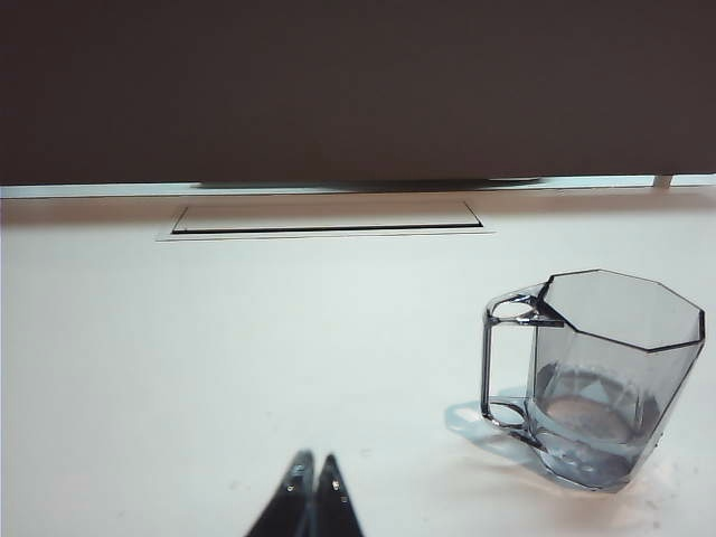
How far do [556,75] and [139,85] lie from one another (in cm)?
52.1

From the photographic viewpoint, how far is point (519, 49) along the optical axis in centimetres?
63.5

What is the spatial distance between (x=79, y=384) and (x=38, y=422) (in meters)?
0.04

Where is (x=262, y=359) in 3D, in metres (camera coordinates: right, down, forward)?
(-0.080, 0.069, 0.387)

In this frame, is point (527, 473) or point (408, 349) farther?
point (408, 349)

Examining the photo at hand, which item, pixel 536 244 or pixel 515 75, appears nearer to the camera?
pixel 536 244

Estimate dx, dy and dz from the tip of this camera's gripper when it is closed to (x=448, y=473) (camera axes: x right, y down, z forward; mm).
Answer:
(56, 80, 199)

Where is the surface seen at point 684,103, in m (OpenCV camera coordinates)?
(0.429, -0.226, 0.691)

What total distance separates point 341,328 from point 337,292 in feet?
0.20

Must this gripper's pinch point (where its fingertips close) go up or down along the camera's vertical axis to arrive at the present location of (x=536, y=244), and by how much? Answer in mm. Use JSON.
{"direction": "up", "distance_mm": 67}

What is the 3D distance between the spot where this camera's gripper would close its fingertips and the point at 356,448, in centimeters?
22.6

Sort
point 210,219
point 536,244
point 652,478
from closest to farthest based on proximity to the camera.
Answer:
point 652,478, point 536,244, point 210,219

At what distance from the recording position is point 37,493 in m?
0.28

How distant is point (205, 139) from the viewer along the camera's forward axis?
66.0cm

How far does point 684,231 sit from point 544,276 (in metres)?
0.24

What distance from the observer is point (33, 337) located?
41.1cm

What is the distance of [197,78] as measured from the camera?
2.040 ft

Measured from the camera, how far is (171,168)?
67.6 cm

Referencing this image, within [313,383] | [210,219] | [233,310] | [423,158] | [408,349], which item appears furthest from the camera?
[423,158]

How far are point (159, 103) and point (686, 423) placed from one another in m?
0.63

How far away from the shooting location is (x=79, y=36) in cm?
58.6

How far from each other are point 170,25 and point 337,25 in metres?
0.19

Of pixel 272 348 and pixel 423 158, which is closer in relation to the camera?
pixel 272 348

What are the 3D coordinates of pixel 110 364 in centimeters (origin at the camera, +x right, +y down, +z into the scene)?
(-19.2, 7.1, 38.2)

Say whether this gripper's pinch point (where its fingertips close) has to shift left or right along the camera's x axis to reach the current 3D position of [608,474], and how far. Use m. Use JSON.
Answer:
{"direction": "right", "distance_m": 0.140}

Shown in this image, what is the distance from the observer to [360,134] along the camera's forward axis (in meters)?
0.67

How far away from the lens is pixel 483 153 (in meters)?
0.70
